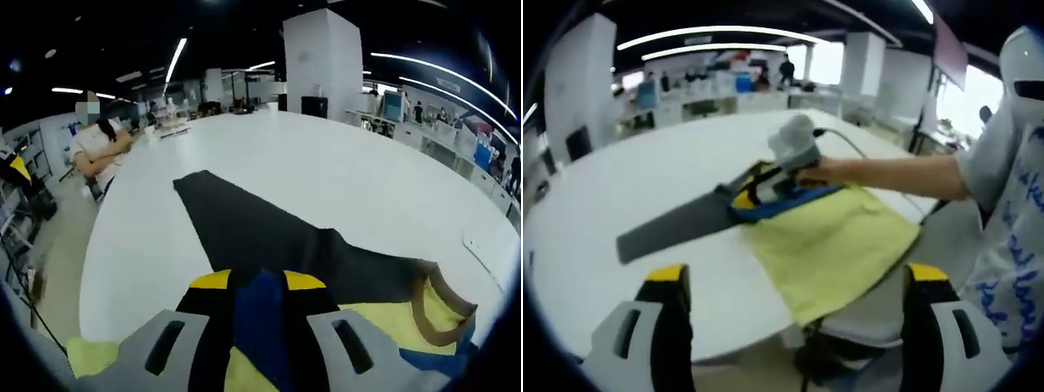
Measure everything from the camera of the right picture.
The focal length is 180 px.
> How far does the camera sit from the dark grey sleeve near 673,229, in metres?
0.330 metres
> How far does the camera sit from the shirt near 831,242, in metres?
0.339 metres
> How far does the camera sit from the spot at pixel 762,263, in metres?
0.297 metres
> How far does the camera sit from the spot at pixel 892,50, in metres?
2.917 metres
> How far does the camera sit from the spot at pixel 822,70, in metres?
4.396 metres
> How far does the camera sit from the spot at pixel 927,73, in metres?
2.509 metres
